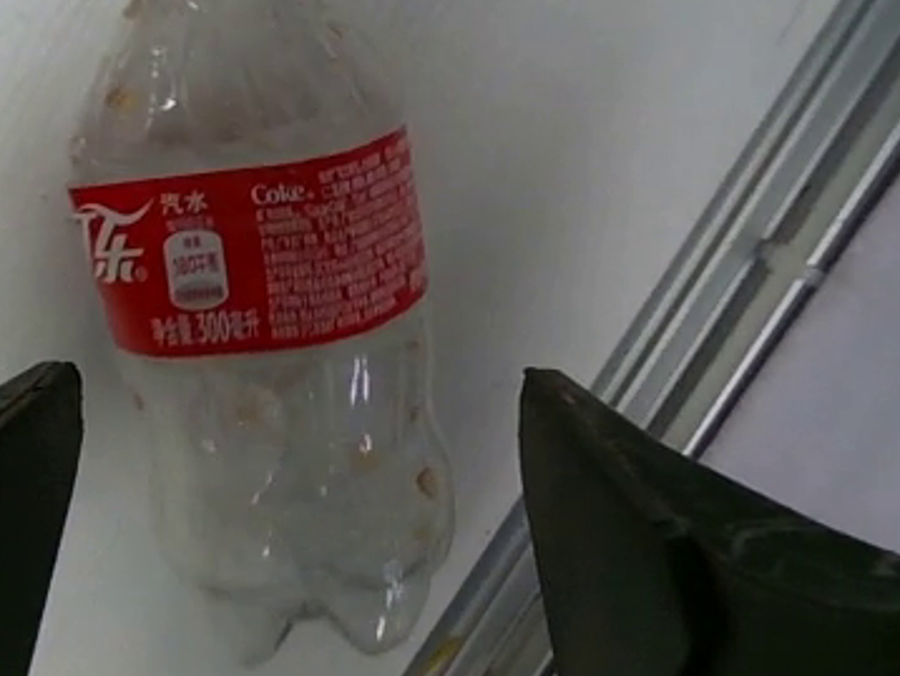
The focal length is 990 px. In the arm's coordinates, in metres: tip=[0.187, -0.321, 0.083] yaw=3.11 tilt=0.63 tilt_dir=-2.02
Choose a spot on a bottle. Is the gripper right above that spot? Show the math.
Bottle: at (240, 154)
Spot straight below the gripper: (272, 351)
Gap right in the picture ≈ -0.004 m
Gap up in the picture ≈ 0.032 m
Picture right, in the arm's axes = (cos(yaw), sin(yaw)) = (cos(3.11), sin(3.11)) = (-1.000, 0.032)
Picture up, in the arm's axes = (-sin(yaw), cos(yaw)) = (-0.032, -1.000)
Move = gap right × picture right + gap up × picture up = -0.004 × (-1.000, 0.032) + 0.032 × (-0.032, -1.000) = (0.003, -0.032) m
Goal = tip + move = (0.187, -0.321) + (0.003, -0.032) = (0.190, -0.353) m
Distance to move = √(0.003² + (-0.032)²) = 0.032 m
Lined up (within 0.02 m)? 0.032 ≥ 0.02, so no
